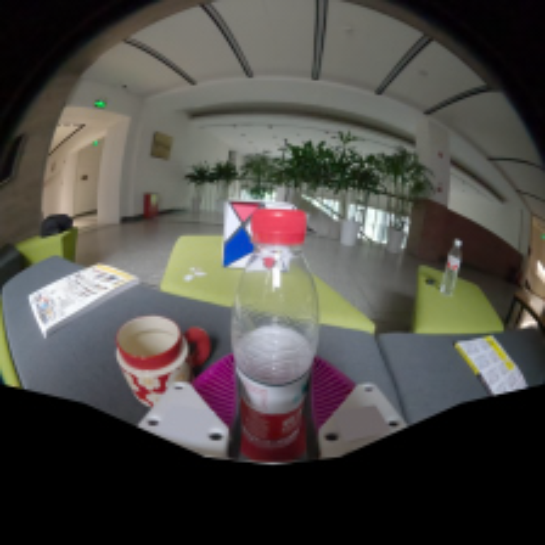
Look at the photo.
Query: For the spot at pixel (144, 178) and the spot at pixel (169, 242), how much farther from the camera is the first? Answer in a sentence.
Result: How much farther the spot at pixel (144, 178) is than the spot at pixel (169, 242) from the camera: 1.44m.
Query: From where this photo was taken, how far away is the spot at pixel (176, 317)? Answer in a sentence.
Result: From where the picture was taken, the spot at pixel (176, 317) is about 0.39m away.
Query: Please report the distance between the lens and the spot at pixel (414, 276). Answer in a sentence.
Result: The range from the camera to the spot at pixel (414, 276) is 2.30m.
